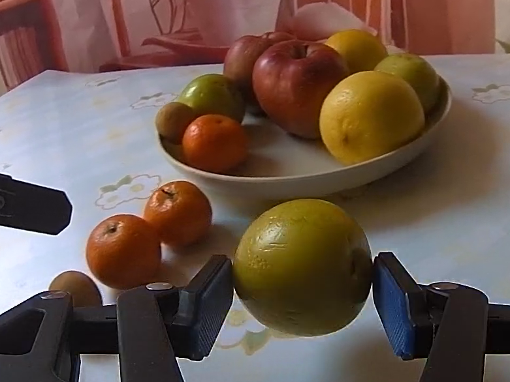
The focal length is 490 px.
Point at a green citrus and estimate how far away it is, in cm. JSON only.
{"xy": [302, 267], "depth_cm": 13.0}
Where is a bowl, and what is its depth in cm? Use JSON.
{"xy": [299, 180], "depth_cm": 24.1}
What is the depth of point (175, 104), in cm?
30.8
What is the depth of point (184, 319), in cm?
9.9
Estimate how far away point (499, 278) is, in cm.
19.4
